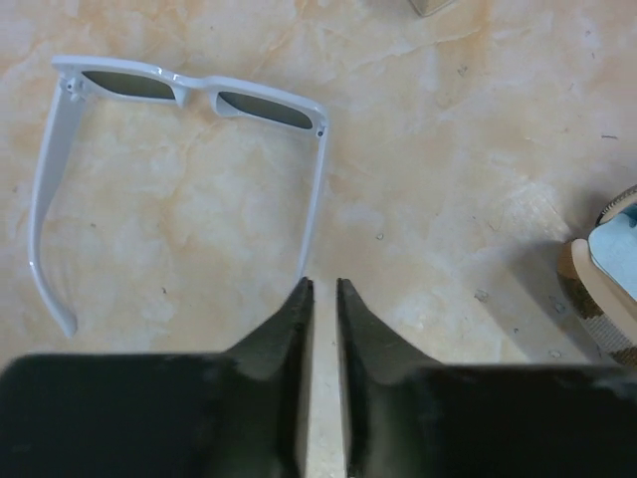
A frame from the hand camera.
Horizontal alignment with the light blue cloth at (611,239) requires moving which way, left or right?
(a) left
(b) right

(b)

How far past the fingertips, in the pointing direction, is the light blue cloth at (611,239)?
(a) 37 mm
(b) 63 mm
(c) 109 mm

(a)

